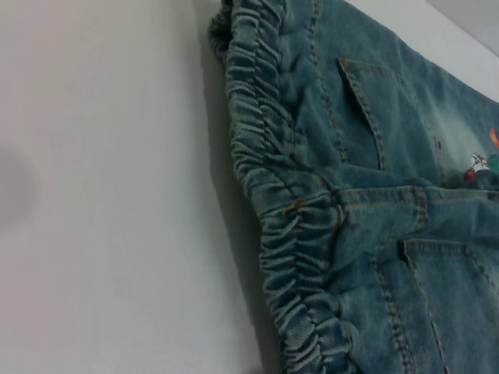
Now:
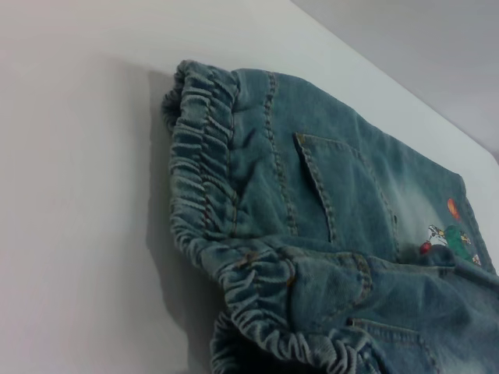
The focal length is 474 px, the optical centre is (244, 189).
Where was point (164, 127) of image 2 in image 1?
[213, 53]
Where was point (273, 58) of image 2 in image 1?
out of view
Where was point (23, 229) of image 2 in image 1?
[99, 151]
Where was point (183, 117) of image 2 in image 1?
[236, 39]
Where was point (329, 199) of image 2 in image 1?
[376, 123]
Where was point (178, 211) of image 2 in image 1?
[239, 136]
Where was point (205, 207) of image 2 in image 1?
[264, 130]
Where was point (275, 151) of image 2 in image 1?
[321, 76]
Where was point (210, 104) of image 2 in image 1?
[259, 26]
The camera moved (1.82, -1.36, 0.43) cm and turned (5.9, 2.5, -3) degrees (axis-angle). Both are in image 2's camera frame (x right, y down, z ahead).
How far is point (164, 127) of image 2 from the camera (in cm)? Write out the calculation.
Match in image 1: (213, 53)
Lens distortion: small
Without the rotation = (213, 53) rotated by (-5.9, -2.5, 3) degrees = (199, 102)
Parallax in x = 199 - 164 = 35 px
Pixels from centre = 199 - 244 = -45 px
Depth = (focal length * move right - pixels from centre * move ahead) / parallax = (474 * 1.82 - (-45) * 0.43) / 35 = (862.68 - (-19.35)) / 35 = 882.03 / 35 = 25.2 cm
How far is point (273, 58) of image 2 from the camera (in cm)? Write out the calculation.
Match in image 1: out of view, so can't triangulate
Estimated depth ≈ 37.9 cm
